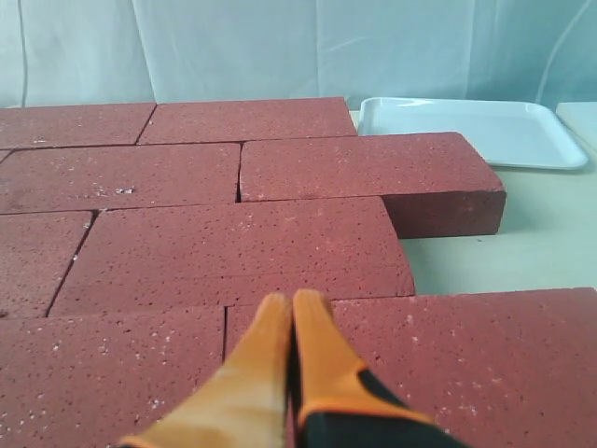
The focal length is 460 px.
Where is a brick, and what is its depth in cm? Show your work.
Pixel: (440, 190)
Edges: (241, 193), (500, 182)
Apparent size = √((500 - 241)² + (193 - 182)²) = 259 px
Real size ≈ 23.4 cm
Distance from the camera = focal length · real size / apparent size = 460 · 23.4 / 259 = 41.6 cm
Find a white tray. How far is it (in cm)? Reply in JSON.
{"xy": [513, 134], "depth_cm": 60.9}
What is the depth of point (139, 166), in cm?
45.0
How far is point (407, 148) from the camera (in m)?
0.47
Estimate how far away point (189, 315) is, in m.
0.29
